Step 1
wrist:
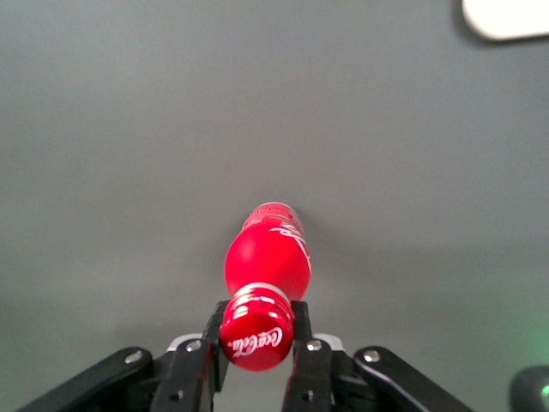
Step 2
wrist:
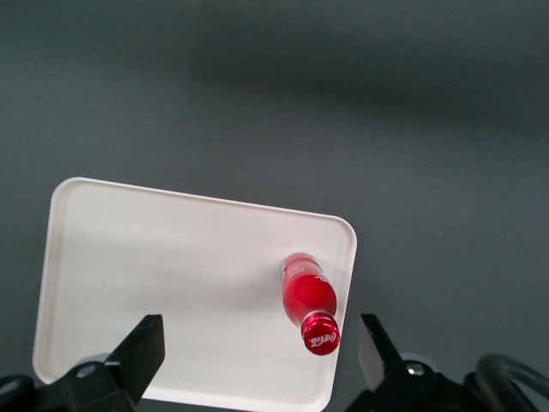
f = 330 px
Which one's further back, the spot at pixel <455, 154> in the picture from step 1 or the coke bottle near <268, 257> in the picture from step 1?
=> spot at pixel <455, 154> in the picture from step 1
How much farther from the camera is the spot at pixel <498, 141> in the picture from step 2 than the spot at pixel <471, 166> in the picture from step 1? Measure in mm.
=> 96
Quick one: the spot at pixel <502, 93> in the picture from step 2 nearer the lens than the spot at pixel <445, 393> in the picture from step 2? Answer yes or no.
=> No.
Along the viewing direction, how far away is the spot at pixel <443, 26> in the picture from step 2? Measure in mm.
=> 406
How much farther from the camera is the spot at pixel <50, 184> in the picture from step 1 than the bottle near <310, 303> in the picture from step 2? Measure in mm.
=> 45
